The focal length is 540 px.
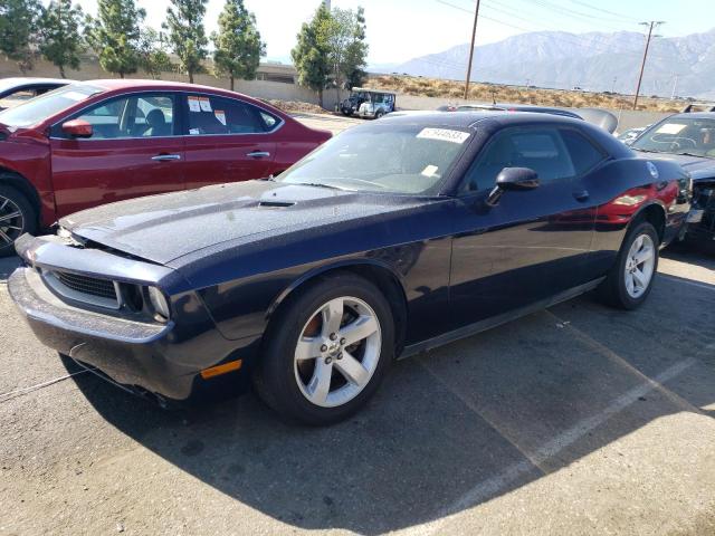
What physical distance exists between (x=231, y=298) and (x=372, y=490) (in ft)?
3.27

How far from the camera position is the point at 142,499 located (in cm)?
217

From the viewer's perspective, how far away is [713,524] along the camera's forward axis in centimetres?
221

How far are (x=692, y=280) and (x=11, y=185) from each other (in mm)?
6535

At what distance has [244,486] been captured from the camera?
2.28 m

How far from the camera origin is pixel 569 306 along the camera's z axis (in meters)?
4.61

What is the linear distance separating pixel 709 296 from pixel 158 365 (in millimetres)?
4956

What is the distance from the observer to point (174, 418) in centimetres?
272

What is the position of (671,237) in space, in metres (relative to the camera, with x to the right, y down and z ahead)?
(2.88, -0.28, 4.99)

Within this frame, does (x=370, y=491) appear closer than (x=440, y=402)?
Yes

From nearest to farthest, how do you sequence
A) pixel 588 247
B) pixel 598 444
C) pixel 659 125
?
pixel 598 444, pixel 588 247, pixel 659 125

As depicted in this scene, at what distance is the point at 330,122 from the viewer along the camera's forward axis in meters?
32.9

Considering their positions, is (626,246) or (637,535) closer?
(637,535)

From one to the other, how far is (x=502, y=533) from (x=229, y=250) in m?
1.57

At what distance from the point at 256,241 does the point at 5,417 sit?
1550mm

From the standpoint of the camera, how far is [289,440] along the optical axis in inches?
102

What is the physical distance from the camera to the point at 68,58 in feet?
138

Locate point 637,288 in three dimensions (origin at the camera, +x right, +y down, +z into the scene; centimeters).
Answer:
(236, 17, 459)

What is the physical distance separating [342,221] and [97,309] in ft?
3.89

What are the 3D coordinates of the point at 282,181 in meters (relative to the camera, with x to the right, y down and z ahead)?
(-0.51, -0.59, 3.68)

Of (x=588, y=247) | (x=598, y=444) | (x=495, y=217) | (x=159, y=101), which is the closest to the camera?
(x=598, y=444)

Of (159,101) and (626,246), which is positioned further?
(159,101)

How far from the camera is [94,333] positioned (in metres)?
2.29
